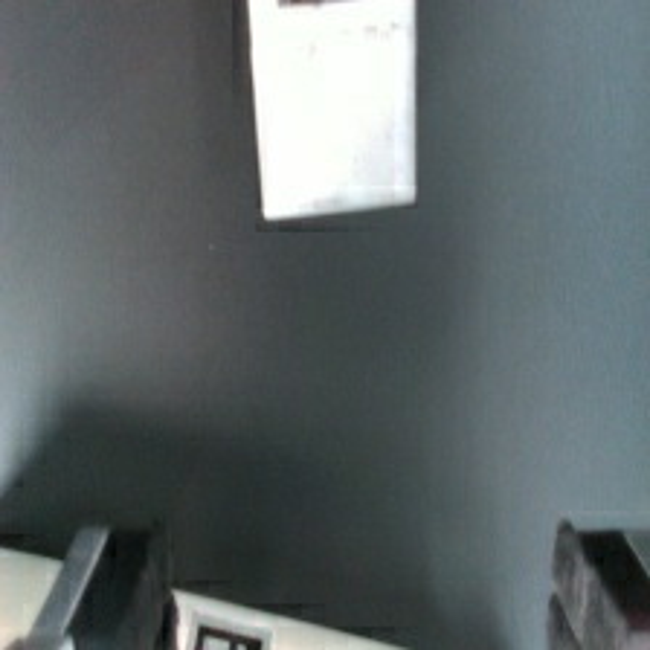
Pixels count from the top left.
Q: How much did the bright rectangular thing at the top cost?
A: Can't tell from a photo.
Q: Tell me how far into the scene the dark table at (436, 378) sits, measured from the camera. Use a full sentence.
A: The image puts the dark table at (436, 378) at a depth of 13.3 centimeters.
Q: Who's farther from the camera here, point (317, 259) or point (256, 36)? Use a full sentence.
A: Of point (317, 259) and point (256, 36), the one sitting further away is point (317, 259).
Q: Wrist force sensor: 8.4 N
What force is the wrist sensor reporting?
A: The wrist sensor is reporting a force of 8.4 N.
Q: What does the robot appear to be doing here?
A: It seems to be holding its open gripper over a dark surface, perhaps about to reach for something.
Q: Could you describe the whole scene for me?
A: The view looks onto a plain dark grey surface with soft shadows across it. A bright white, roughly rectangular object sits at the top, and a pale strip with a black square marking runs along the bottom left. Dark gripper fingers show at the lower left and lower right corners.
